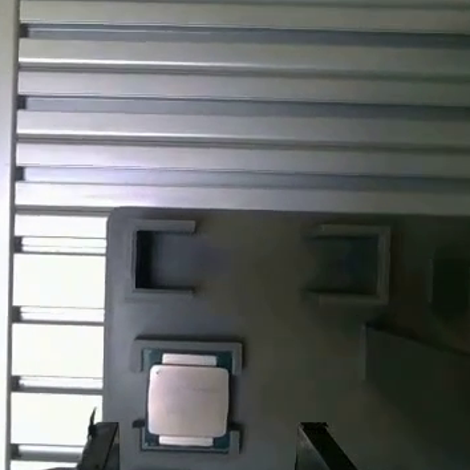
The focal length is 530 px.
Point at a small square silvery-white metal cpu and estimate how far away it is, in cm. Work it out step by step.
Position in the image: (186, 396)
Edges: (148, 401), (227, 401)
Apparent size = 227 - 148 = 79 px
Physical size ≈ 4.2 cm
Depth = focal length * physical size / apparent size = 530 * 4.2 / 79 = 28.2 cm
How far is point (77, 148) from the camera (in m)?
0.293
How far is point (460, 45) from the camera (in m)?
0.287
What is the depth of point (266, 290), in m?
0.287
